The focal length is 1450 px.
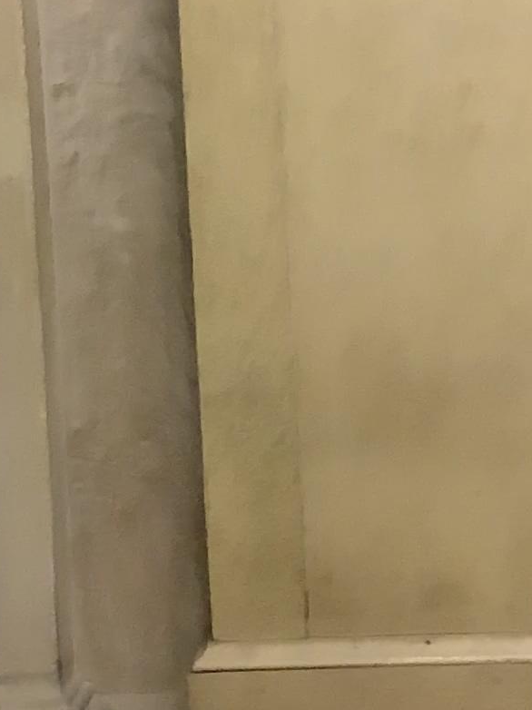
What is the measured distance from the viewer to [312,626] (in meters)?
3.47

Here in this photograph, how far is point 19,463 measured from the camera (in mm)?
3584

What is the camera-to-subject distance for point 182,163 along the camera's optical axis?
3365 mm

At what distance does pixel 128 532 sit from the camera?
371 cm

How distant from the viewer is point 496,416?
3.37 meters

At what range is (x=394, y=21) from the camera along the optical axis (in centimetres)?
329

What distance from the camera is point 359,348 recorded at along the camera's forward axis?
338 centimetres

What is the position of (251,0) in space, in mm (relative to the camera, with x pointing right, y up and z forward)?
(-35, 818, 3302)

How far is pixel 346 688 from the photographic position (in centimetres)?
341

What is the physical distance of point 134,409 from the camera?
3680 mm
